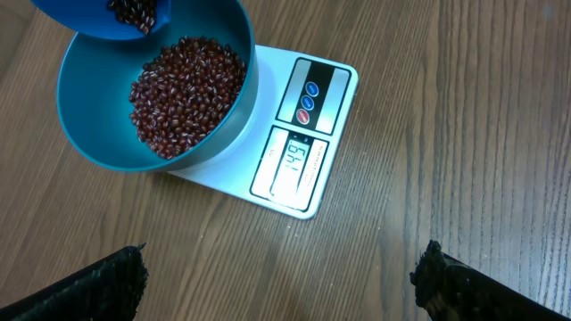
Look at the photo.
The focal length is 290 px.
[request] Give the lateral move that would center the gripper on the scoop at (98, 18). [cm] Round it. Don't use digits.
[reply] left by sixteen centimetres
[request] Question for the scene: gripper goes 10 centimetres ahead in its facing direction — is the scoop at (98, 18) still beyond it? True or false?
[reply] true
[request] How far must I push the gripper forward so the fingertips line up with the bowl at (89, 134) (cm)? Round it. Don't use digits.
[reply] fifteen centimetres
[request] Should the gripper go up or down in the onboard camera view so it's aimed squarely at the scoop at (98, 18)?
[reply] up
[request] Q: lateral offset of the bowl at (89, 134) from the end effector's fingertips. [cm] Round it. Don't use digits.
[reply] left by sixteen centimetres
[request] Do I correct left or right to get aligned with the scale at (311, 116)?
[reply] right
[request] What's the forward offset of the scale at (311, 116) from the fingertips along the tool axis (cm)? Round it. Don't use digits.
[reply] nineteen centimetres
